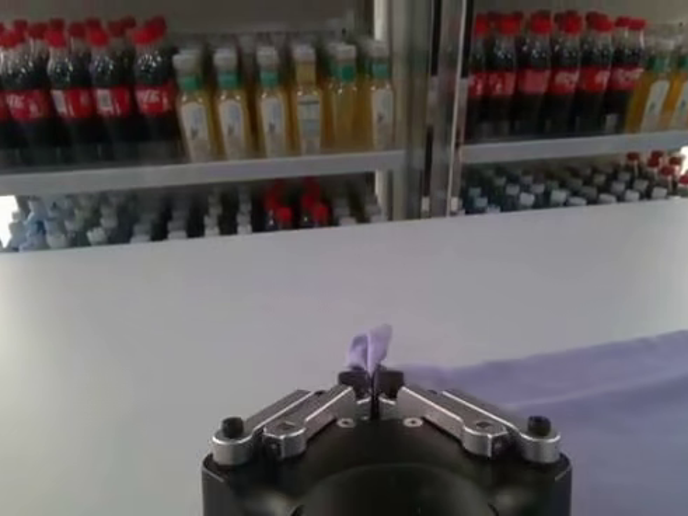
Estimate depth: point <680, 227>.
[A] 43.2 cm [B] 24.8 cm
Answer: [A] 43.2 cm
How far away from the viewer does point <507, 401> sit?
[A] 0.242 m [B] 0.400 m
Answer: [A] 0.242 m
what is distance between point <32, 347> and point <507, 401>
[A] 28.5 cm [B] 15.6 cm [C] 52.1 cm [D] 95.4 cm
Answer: [A] 28.5 cm
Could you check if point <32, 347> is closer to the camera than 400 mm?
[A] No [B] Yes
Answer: [B] Yes
